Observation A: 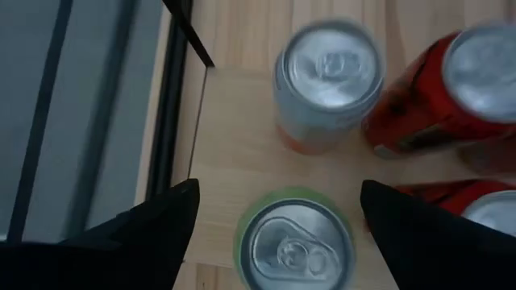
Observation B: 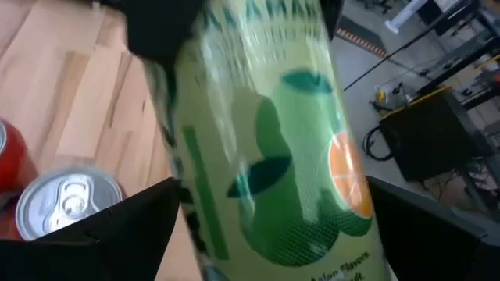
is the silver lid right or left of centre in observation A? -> right
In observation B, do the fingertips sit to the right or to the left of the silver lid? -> right
